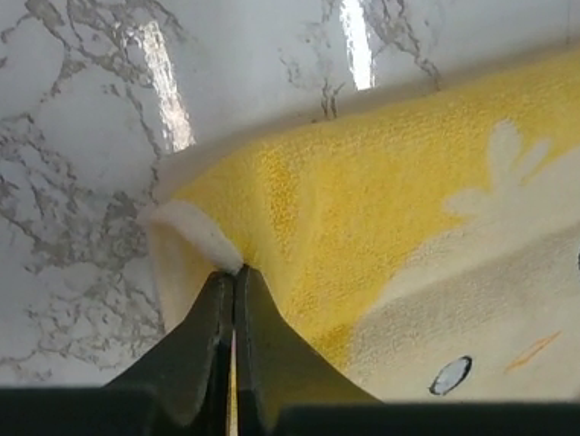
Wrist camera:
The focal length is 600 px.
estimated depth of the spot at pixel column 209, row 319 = 11 centimetres
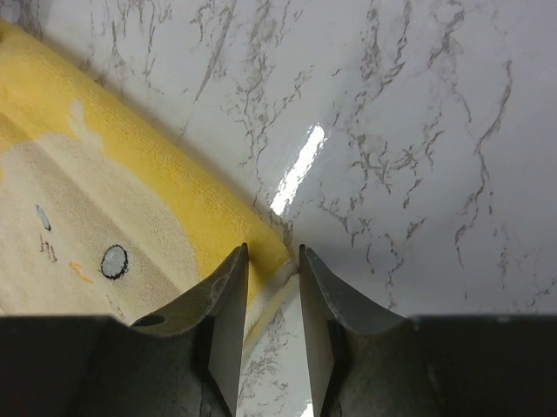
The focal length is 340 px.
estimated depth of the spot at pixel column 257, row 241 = 15 centimetres
